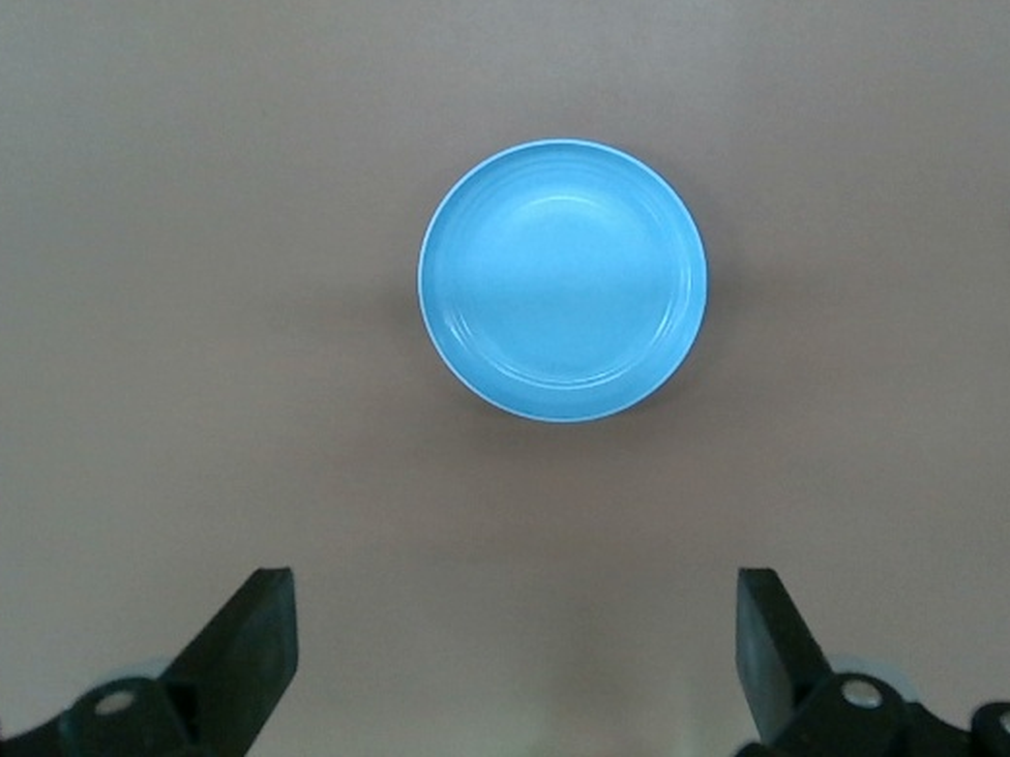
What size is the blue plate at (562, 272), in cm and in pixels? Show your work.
Actual size ≈ 19.5 cm
Opposite edges: (418, 280), (705, 280)
Size in pixels = 705 - 418 = 287 px
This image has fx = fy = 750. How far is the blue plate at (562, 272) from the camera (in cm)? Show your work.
Depth = focal length * actual size / size in pixels = 750 * 19.5 / 287 = 51.0 cm
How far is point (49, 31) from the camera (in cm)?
50.4
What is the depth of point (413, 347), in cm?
54.7
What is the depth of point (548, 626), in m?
0.596
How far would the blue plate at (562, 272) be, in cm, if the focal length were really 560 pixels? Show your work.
Depth = focal length * actual size / size in pixels = 560 * 19.5 / 287 = 38.0 cm
